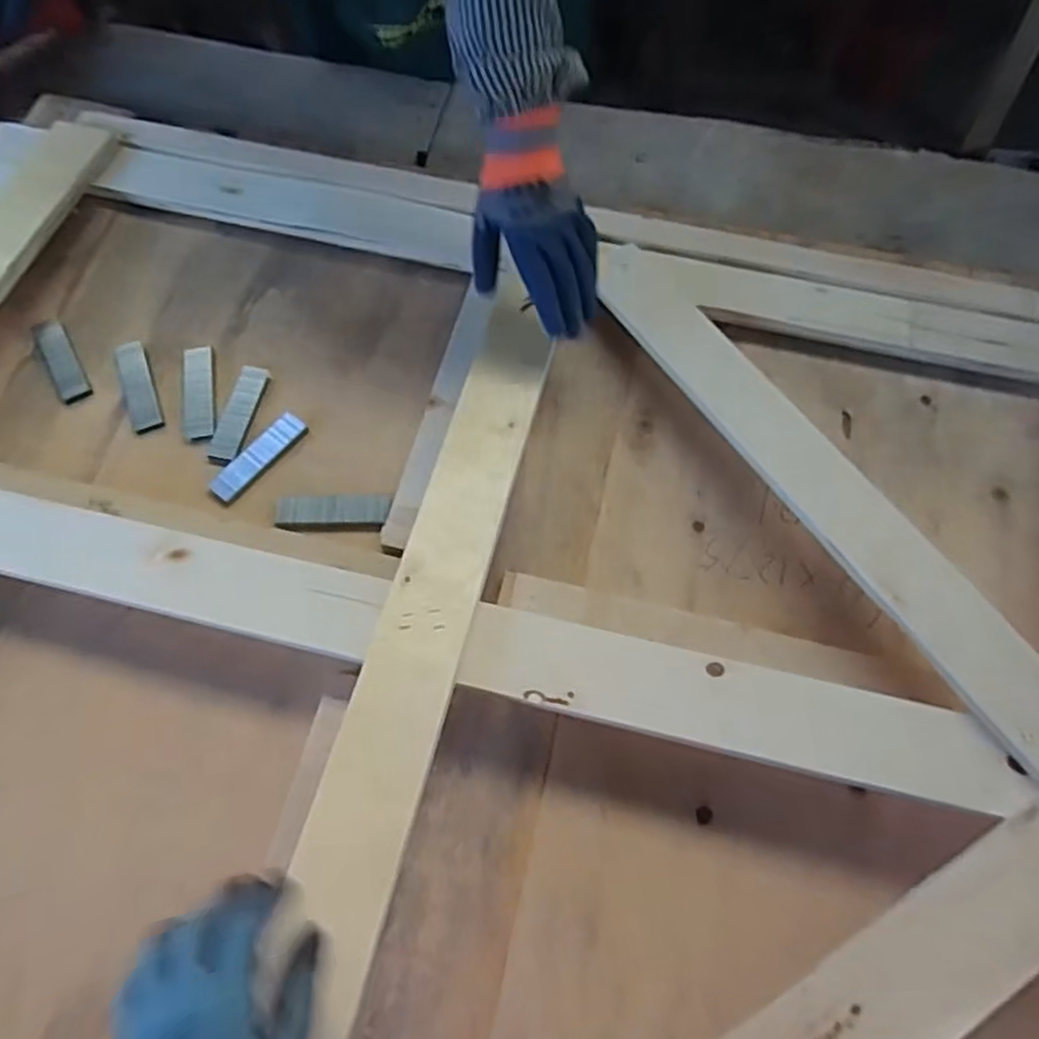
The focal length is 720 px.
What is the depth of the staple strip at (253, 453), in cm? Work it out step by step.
Endpoints: (214, 497), (299, 418)
True size: about 11.4 cm
Size in pixels = sqrt((299 - 214)^2 + (497 - 418)^2) = 116 px
Distance = focal length * true size / size in pixels = 720 * 11.4 / 116 = 70.8 cm
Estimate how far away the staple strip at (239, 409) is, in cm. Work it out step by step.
Endpoints: (257, 367), (217, 463)
True size: about 10.5 cm
Size in pixels = sqrt((257 - 217)^2 + (463 - 367)^2) = 104 px
Distance = focal length * true size / size in pixels = 720 * 10.5 / 104 = 72.7 cm
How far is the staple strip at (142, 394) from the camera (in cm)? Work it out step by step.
Endpoints: (125, 343), (149, 432)
True size: about 9.4 cm
Size in pixels = sqrt((149 - 125)^2 + (432 - 343)^2) = 92 px
Distance = focal length * true size / size in pixels = 720 * 9.4 / 92 = 73.6 cm
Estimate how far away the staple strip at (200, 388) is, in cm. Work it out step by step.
Endpoints: (199, 346), (199, 441)
True size: about 9.6 cm
Size in pixels = 441 - 346 = 95 px
Distance = focal length * true size / size in pixels = 720 * 9.6 / 95 = 72.8 cm
